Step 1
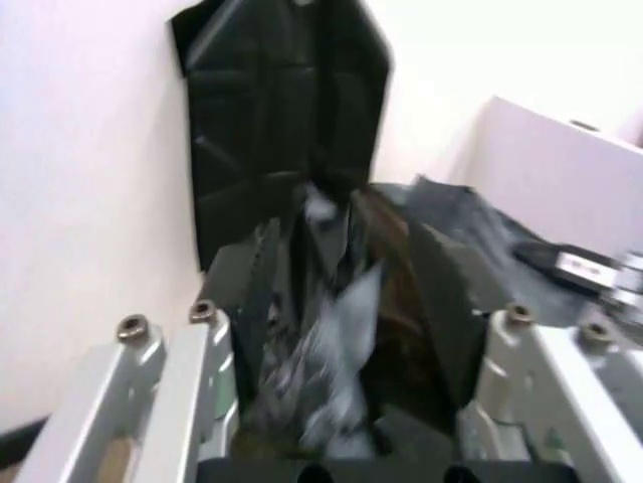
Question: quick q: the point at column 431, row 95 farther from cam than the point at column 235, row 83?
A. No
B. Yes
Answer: B

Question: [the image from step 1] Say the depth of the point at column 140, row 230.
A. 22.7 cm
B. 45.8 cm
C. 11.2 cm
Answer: B

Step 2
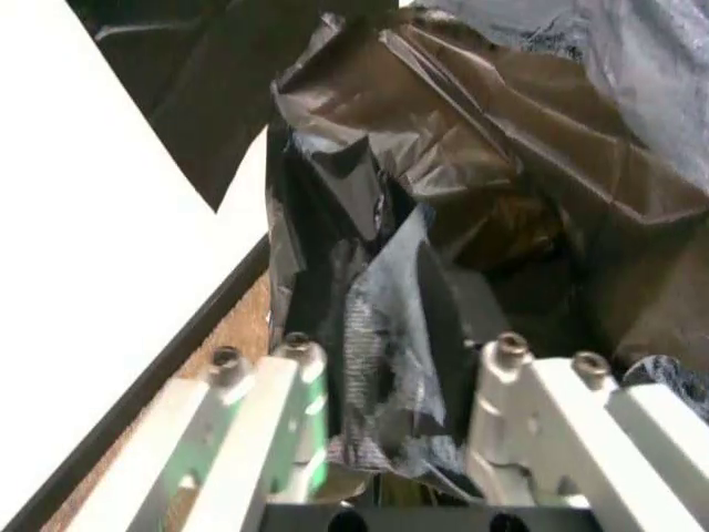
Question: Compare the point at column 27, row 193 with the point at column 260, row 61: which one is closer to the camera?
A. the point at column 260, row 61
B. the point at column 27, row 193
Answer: B

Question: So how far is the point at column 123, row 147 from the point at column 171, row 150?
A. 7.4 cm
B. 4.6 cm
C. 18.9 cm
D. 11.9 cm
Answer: B

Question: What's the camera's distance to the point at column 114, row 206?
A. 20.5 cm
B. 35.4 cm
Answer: B

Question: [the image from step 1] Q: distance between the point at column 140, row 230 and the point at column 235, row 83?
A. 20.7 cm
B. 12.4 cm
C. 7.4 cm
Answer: A

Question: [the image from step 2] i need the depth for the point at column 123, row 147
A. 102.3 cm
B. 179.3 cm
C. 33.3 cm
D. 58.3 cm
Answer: C

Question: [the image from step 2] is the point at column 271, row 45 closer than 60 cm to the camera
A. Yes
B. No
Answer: A

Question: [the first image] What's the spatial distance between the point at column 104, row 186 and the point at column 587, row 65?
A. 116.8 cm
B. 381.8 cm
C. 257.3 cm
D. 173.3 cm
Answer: A

